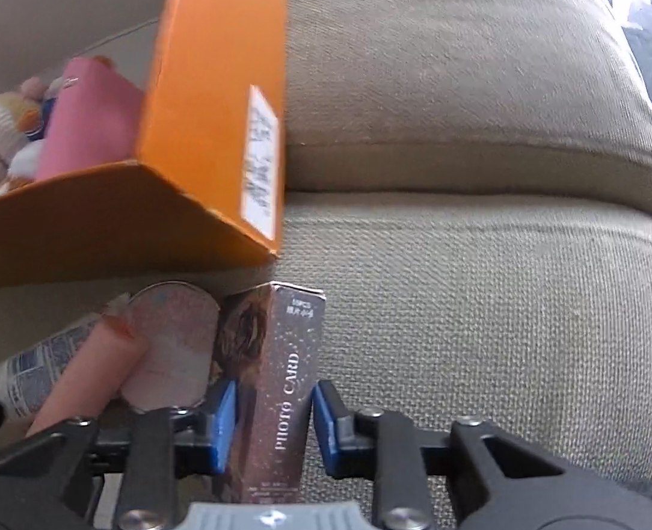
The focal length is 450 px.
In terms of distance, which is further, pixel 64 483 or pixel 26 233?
pixel 26 233

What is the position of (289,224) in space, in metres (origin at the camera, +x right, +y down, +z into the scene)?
(-0.020, -0.022, 0.240)

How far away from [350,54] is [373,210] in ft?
0.33

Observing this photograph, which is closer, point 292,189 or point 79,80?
point 79,80

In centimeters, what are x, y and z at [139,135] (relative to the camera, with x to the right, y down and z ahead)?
(-5.4, -3.9, 12.1)

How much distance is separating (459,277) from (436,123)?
0.09 m

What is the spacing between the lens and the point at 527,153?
221 mm

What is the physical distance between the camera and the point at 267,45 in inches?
8.98

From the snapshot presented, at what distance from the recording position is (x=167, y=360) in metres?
0.20

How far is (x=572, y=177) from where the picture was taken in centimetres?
21.9

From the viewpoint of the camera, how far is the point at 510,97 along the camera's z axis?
0.22m

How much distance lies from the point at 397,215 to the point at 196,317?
11.4 centimetres

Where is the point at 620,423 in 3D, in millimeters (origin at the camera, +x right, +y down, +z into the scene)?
(136, 69, 163)

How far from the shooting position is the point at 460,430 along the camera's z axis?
8.4 centimetres

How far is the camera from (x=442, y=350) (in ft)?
0.64

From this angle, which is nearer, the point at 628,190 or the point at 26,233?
the point at 26,233

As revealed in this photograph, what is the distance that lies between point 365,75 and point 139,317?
185mm

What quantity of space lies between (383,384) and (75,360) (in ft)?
0.48

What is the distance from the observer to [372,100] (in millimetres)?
240

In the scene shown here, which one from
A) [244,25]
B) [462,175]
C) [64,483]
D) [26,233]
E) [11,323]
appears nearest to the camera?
[64,483]

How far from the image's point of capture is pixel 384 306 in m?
0.21

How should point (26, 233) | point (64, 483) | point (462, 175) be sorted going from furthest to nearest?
point (462, 175)
point (26, 233)
point (64, 483)

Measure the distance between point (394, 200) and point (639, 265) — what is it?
138 millimetres
